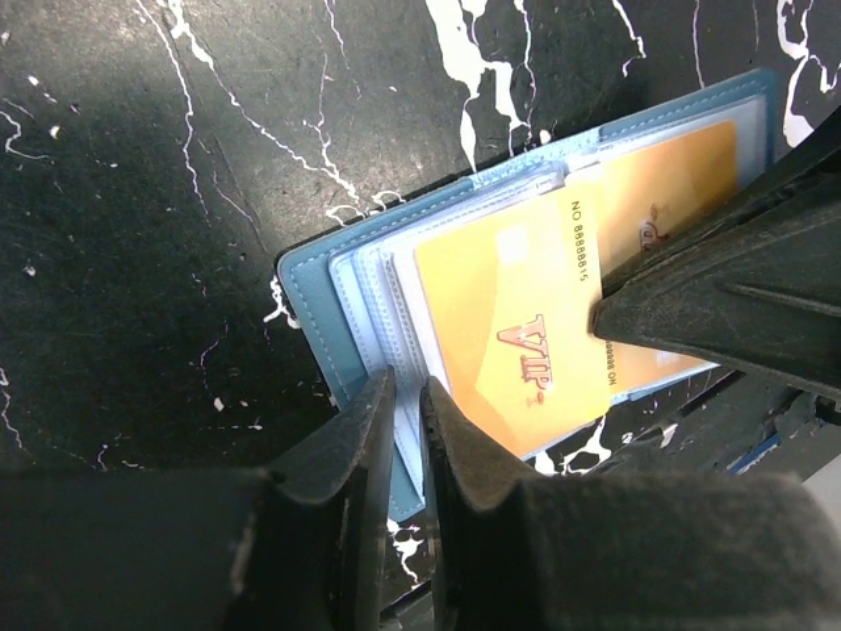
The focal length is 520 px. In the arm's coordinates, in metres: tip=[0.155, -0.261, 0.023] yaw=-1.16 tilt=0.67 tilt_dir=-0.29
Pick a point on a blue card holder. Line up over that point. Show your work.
Blue card holder: at (310, 289)
Where the gripper would land: (404, 383)
Offset right in the image ≈ -0.023 m
Offset up in the image ≈ 0.030 m
Image right, in the arm's axes = (cos(yaw), sin(yaw)) = (cos(-1.16), sin(-1.16)) = (0.399, -0.917)
Image up, in the arm's axes = (-sin(yaw), cos(yaw)) = (0.917, 0.399)
Move = offset right * image right + offset up * image up = -0.023 * (0.399, -0.917) + 0.030 * (0.917, 0.399) = (0.018, 0.033) m
Target = tip + move = (0.155, -0.261) + (0.018, 0.033) = (0.173, -0.228) m
Distance to move = sqrt(0.018^2 + 0.033^2) = 0.038 m
Lined up before moving (within 0.02 m)? 0.038 >= 0.02, so no
